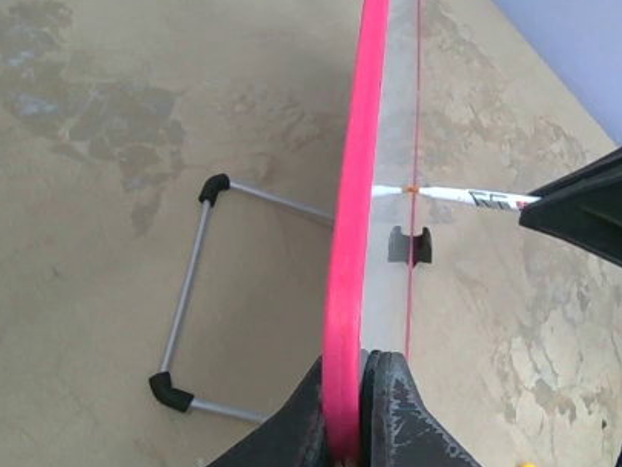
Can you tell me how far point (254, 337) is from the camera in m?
0.405

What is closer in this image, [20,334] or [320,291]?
[20,334]

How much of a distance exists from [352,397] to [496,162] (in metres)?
0.558

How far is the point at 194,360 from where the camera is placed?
1.247ft

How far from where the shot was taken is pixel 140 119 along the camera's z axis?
446mm

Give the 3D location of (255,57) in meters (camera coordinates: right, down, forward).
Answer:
(-0.041, -0.136, 0.528)

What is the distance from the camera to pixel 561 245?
61.6cm

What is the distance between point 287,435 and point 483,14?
758mm

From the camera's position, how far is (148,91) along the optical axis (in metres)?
0.459

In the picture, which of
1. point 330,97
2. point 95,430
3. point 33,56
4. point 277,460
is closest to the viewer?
point 277,460

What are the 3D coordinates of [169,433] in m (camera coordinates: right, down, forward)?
(-0.072, 0.105, 0.353)

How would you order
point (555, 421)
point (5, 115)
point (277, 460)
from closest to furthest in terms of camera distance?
1. point (277, 460)
2. point (5, 115)
3. point (555, 421)

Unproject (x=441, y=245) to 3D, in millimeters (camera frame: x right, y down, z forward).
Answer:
(108, 10, 532)

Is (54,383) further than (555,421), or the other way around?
(555,421)

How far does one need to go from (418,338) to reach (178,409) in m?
0.183

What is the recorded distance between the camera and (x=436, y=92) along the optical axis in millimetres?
633

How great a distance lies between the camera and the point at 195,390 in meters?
0.372

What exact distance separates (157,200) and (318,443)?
0.341 meters

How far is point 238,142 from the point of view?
0.477 meters

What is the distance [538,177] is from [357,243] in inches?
23.26

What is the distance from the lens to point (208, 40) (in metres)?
0.513

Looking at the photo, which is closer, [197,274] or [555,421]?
[197,274]
